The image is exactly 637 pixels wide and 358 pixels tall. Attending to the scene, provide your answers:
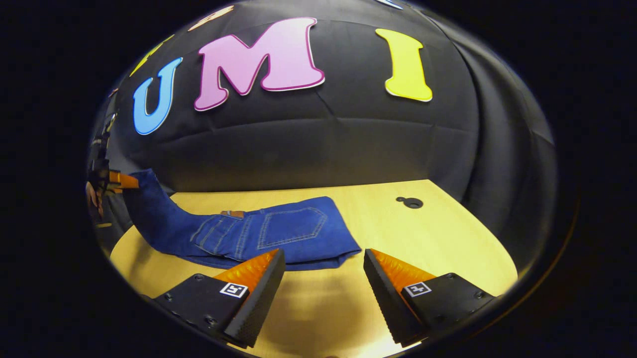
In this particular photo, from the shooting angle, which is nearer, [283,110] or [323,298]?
[323,298]

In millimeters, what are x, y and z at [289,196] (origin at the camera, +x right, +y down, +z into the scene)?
(-87, 46, 463)

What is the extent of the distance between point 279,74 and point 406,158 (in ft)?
1.436

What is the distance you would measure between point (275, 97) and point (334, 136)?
7.50 inches

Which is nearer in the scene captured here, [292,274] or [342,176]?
[292,274]

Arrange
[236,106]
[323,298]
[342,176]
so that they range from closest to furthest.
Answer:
[323,298] → [236,106] → [342,176]

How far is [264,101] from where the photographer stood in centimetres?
32.9

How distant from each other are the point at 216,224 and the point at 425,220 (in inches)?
18.25

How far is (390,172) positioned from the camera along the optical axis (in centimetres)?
45.5

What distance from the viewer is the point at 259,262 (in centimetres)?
11.3

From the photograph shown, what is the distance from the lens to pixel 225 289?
0.060 meters

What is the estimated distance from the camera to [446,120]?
34.8 cm

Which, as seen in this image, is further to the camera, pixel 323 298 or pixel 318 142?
pixel 318 142

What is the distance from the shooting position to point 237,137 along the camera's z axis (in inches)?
14.89

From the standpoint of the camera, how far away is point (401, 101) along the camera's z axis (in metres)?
0.334

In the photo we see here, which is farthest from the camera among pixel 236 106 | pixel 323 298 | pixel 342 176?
pixel 342 176

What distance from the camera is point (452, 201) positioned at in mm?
329

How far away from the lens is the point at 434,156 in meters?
0.417

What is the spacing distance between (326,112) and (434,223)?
15.32 inches

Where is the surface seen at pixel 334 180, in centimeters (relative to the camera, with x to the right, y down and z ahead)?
(4.4, -0.8, 47.3)

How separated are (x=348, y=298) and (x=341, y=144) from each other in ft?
1.260

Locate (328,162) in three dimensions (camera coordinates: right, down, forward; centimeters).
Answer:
(2.5, -6.5, 43.8)

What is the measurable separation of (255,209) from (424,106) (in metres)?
0.589
